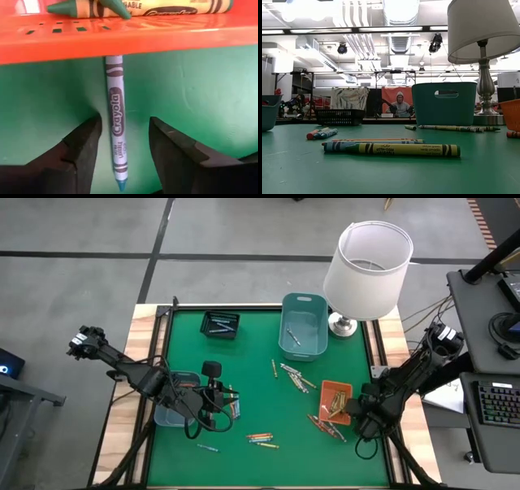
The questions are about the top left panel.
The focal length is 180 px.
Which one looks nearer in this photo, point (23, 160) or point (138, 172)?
point (23, 160)

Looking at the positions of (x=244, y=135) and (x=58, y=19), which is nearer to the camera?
(x=58, y=19)

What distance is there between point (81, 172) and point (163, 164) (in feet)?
0.133

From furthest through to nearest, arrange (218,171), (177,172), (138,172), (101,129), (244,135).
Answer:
(244,135) → (138,172) → (101,129) → (177,172) → (218,171)

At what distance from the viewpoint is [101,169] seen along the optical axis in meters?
0.112

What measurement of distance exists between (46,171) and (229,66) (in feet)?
0.399

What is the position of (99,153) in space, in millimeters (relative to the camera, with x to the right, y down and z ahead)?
(-18, 34, 108)

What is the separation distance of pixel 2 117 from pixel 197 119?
11.5 cm

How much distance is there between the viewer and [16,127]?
8.6cm

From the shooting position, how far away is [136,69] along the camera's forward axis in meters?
0.099

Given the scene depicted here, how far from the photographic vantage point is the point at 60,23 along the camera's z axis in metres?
0.059

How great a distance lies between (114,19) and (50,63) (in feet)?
0.118

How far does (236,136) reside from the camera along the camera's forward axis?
0.475 ft

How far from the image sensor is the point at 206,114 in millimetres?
127

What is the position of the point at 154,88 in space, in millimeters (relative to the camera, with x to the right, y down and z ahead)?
(14, -5, 107)

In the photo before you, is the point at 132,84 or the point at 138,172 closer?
the point at 132,84

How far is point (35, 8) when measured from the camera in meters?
0.072

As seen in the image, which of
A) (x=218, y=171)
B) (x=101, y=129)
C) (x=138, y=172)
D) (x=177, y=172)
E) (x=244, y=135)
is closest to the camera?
(x=218, y=171)

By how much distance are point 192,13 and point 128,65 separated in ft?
0.130

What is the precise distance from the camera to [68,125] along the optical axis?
0.095m

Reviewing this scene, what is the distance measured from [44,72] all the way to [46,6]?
29 millimetres

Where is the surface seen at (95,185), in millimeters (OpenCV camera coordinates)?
(-21, 57, 115)

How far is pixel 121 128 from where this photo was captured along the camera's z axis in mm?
105
